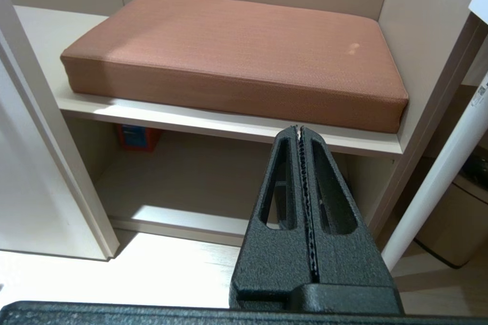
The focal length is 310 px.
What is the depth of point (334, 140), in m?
0.610
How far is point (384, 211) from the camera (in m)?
0.706
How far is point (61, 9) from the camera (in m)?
0.990
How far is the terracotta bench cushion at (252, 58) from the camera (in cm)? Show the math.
Actual size ≈ 66.6 cm
Opposite edges: (81, 36), (400, 78)
Size in the image = sqrt((400 - 81)^2 + (78 - 36)^2) = 322 px
Distance from the camera = focal length * actual size / size in the image = 310 * 66.6 / 322 = 64.1 cm
